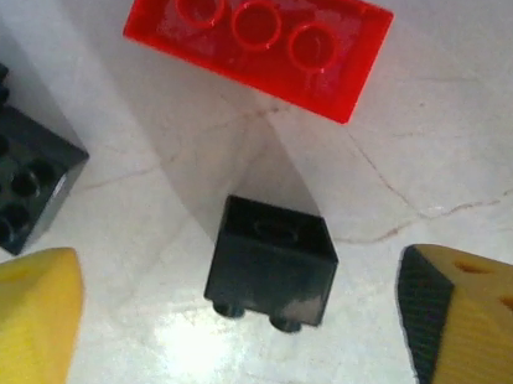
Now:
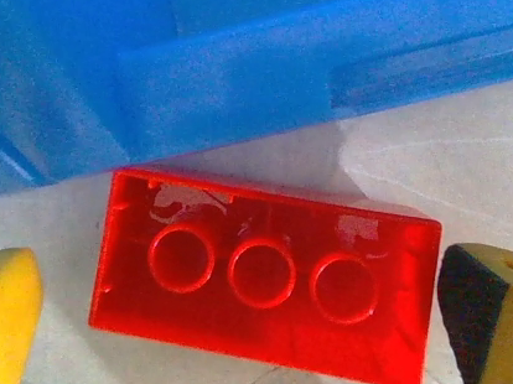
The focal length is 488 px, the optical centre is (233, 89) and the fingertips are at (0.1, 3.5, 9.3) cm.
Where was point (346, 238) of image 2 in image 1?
[321, 17]
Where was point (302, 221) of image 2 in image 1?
out of view
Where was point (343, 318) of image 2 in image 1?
[307, 67]
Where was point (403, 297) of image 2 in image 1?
[351, 65]
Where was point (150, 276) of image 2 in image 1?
[173, 13]
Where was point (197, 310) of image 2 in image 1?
[202, 48]
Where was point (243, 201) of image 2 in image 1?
out of view
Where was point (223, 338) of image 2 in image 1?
[218, 66]
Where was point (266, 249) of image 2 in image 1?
[263, 8]
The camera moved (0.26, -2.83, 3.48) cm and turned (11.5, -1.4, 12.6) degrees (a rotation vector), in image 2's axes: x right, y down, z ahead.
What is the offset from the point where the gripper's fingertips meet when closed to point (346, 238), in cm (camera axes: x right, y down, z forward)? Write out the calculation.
In image 1: (321, 17)
Lens distortion: small
Corrected for the turn = (321, 17) rotated by (-11.5, 1.4, -12.6) degrees = (325, 96)
Disparity in y = 96 - 238 = -142 px
Pixels from centre = 96 - 89 = 7 px
Depth = (focal length * move down - pixels from centre * move ahead) / disparity = (488 * (-2.83) - 7 * 3.48) / (-142) = (-1381.04 - 24.36) / (-142) = -1405.4 / (-142) = 9.9 cm
Right of the camera = (x - centre x) * depth / focal length = (346 - 233) * 9.9 / 488 = 2.3 cm
Down from the camera = (y - centre y) * depth / focal length = (238 - 89) * 9.9 / 488 = 3.0 cm
From the fingertips = (right, down, depth) - fingertips = (2.3, 3.0, 9.9) - (0.1, 3.5, 9.3) = (2.2, -0.5, 0.6) cm
If I closed now, would that point be between the fingertips? maybe
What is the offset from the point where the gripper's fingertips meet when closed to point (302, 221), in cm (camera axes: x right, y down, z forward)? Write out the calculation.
In image 1: out of view, so can't triangulate
Estimated depth ~ 9.7 cm
Right of the camera = (x - centre x) * depth / focal length = (302 - 233) * 9.7 / 488 = 1.4 cm
Down from the camera = (y - centre y) * depth / focal length = (221 - 89) * 9.7 / 488 = 2.6 cm
From the fingertips = (right, down, depth) - fingertips = (1.4, 2.6, 9.7) - (0.1, 3.5, 9.3) = (1.3, -0.9, 0.4) cm
If I closed now, would that point be between the fingertips? maybe
